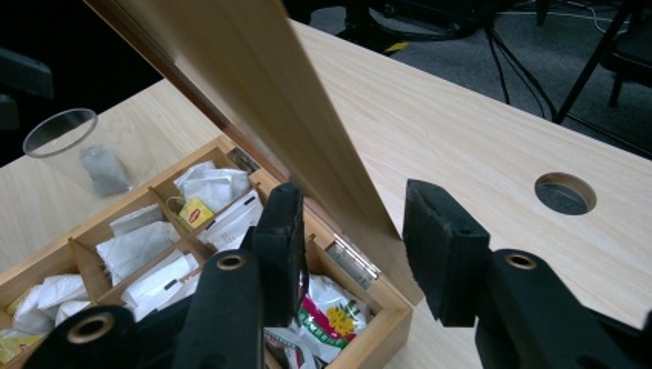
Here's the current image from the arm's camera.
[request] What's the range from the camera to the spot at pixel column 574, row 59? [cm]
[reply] 142.6 cm.
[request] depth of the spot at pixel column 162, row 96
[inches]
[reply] The spot at pixel column 162, row 96 sits about 20.3 in away.
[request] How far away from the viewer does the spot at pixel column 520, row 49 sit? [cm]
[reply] Around 152.0 cm.
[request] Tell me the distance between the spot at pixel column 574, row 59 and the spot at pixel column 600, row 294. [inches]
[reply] About 62.3 in apart.
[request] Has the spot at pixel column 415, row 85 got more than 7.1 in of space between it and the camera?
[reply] Yep.
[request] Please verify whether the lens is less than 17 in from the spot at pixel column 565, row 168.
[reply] Yep.
